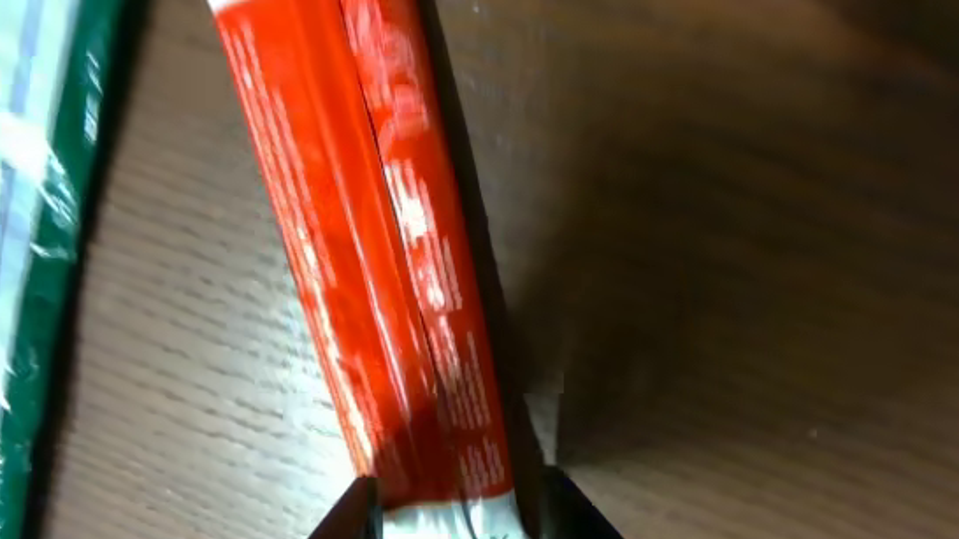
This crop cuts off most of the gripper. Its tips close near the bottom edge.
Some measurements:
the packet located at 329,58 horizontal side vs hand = Left.
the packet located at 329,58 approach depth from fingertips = 1.3 centimeters.
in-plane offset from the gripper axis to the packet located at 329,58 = 1.6 centimeters left / 7.1 centimeters up.
